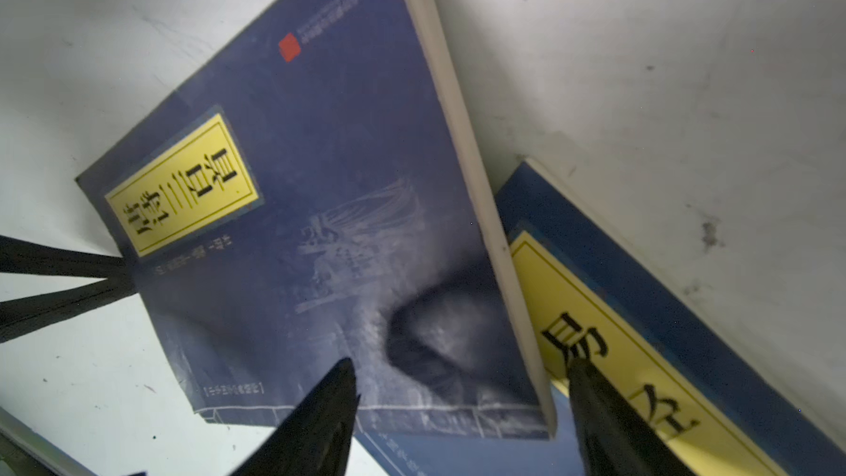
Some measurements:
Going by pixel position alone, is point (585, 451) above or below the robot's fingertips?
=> below
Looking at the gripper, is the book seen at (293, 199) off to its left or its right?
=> left
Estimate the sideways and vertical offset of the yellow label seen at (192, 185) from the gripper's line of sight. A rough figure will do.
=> 4 in left, 1 in up
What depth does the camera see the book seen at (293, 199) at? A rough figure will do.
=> 4 in
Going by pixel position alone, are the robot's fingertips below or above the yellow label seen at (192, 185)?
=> below
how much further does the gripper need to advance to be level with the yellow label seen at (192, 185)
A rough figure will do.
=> 2 in
